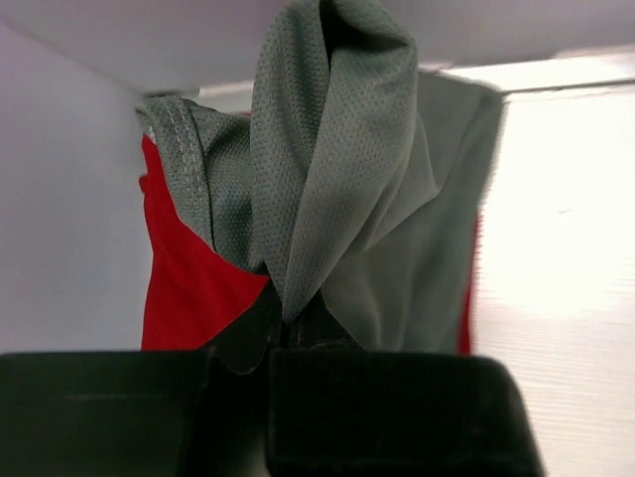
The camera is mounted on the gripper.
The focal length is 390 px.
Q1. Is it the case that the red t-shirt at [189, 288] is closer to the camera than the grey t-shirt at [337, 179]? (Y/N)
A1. N

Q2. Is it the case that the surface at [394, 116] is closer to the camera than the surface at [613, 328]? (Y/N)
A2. Y

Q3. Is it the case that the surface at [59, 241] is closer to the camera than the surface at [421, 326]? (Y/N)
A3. N

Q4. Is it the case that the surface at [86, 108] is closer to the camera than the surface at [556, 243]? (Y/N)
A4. N

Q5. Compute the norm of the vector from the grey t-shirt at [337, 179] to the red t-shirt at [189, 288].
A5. 21.3 cm

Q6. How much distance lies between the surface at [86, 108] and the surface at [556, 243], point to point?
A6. 38.1 cm

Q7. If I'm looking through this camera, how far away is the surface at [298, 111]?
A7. 11.8 cm

